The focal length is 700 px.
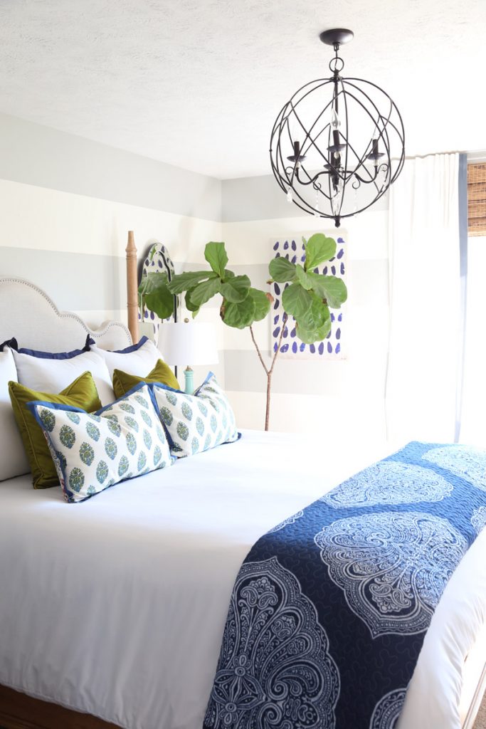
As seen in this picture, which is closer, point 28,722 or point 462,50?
point 28,722

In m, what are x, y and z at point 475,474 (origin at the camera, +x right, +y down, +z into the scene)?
(0.92, 0.44, 2.75)

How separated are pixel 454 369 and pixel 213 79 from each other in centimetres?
262

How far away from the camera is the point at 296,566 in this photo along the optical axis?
1882mm

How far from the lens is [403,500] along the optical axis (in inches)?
92.2

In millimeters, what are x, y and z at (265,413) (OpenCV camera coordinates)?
(178, 393, 5609)

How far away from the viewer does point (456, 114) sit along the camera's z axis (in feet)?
12.7

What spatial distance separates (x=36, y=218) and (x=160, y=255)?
1.13m

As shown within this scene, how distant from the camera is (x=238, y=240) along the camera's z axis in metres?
5.60

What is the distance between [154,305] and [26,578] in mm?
2733

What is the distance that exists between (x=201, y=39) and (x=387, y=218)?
2575 mm

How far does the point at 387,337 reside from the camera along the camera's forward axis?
5070mm

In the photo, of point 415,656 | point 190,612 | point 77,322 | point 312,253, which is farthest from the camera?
point 312,253

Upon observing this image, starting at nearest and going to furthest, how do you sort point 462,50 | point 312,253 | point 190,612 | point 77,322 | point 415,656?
point 415,656 < point 190,612 < point 462,50 < point 77,322 < point 312,253

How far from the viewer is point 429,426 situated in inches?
193

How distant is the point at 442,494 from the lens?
2.44m

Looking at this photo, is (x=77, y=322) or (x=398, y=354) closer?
(x=77, y=322)

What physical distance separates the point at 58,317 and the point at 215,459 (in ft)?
4.36

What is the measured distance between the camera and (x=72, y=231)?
13.7ft

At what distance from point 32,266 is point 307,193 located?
7.59 ft

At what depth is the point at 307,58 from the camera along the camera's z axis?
118 inches

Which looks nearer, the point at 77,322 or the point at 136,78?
the point at 136,78

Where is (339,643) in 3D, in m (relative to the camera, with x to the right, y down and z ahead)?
(0.24, 0.70, 1.73)
